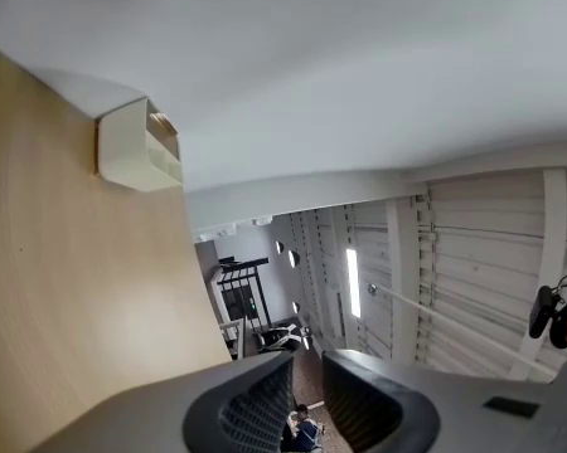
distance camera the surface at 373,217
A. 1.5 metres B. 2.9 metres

B. 2.9 metres

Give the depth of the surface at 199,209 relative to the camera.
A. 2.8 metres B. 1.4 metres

B. 1.4 metres

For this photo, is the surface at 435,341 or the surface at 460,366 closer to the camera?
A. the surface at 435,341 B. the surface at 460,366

B. the surface at 460,366

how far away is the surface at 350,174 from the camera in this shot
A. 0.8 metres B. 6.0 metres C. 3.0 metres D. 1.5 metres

D. 1.5 metres

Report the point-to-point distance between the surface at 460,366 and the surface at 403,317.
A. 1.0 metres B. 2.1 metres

A. 1.0 metres

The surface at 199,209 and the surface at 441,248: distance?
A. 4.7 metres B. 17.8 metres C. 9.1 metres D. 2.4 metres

D. 2.4 metres

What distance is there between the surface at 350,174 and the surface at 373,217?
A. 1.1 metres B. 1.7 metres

B. 1.7 metres

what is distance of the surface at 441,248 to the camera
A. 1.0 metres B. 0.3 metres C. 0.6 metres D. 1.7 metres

D. 1.7 metres

